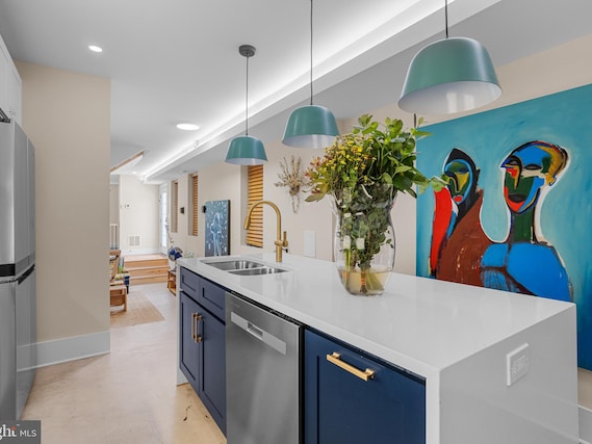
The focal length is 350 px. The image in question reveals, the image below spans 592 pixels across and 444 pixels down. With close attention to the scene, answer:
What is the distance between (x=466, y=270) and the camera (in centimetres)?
227

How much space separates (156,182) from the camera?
9.69 metres

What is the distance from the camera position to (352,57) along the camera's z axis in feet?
8.20

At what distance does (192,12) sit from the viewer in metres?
2.16

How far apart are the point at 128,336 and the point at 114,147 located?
137 inches

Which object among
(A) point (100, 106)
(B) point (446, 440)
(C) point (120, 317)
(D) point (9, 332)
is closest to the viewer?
(B) point (446, 440)

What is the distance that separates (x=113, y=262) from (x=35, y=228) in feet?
6.53

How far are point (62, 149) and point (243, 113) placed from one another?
5.99 feet

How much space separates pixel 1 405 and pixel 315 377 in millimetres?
1770

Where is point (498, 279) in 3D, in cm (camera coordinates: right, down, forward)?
(121, 34, 207)

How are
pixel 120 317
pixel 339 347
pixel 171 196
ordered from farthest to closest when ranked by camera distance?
pixel 171 196
pixel 120 317
pixel 339 347

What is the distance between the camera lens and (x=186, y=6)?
2.10m

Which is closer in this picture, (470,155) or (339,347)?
(339,347)

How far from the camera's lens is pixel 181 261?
2.57 m

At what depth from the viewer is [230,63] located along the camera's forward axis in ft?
9.43

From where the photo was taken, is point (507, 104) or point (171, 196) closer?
point (507, 104)

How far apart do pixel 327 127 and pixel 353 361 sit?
4.30 ft

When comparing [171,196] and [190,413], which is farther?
[171,196]

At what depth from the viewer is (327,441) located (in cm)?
115

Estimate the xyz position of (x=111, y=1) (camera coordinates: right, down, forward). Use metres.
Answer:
(-1.07, -1.29, 2.07)

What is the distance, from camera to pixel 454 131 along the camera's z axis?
234 centimetres

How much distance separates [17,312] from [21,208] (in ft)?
2.04

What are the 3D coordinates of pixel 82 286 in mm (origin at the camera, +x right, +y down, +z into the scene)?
(-1915, 580, 3187)
